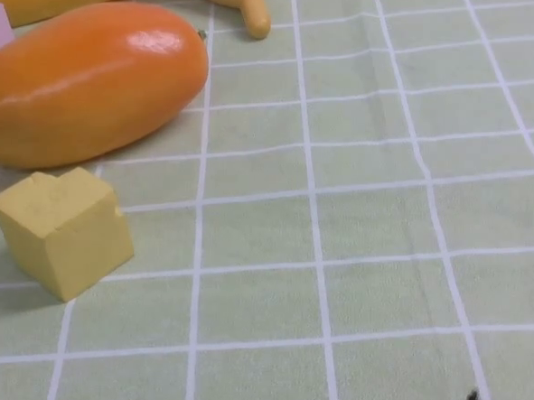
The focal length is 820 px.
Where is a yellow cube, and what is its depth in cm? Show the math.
Position in the image: (58, 212)
Endpoints: (35, 174), (96, 281)
Span in pixels = sqrt((96 - 35)**2 + (281 - 174)**2) = 123 px
True span ~ 4.9 cm
Depth = focal length * true span / span in pixels = 820 * 4.9 / 123 = 32.7 cm
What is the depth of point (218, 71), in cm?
43.4
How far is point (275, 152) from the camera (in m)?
0.378
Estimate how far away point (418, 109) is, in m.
0.391
